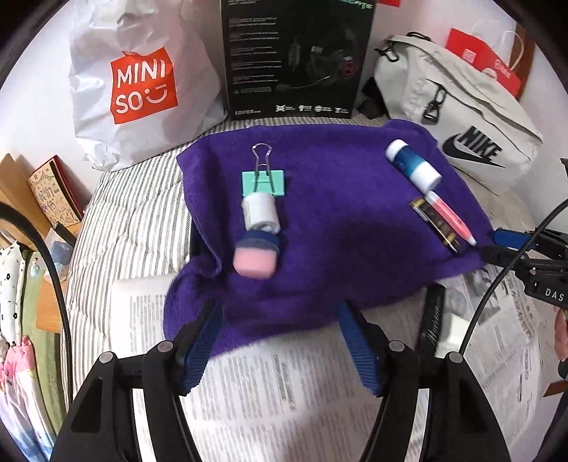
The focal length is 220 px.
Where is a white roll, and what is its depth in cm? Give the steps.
Pixel: (259, 206)
Opposite edges: (244, 217), (276, 211)
Size in the image = √((276 − 244)² + (217 − 211)²) = 33 px
True size ≈ 2.8 cm
Distance = focal length × true size ÷ size in the image = 220 × 2.8 ÷ 33 = 18.7 cm
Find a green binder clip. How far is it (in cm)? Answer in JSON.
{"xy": [267, 180], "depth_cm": 21.2}
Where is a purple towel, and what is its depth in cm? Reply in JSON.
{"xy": [354, 238], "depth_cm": 19.9}
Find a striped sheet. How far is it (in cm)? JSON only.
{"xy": [137, 222], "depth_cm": 21.0}
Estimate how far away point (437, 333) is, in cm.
14.4
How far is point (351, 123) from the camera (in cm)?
32.0
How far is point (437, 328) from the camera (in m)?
0.147
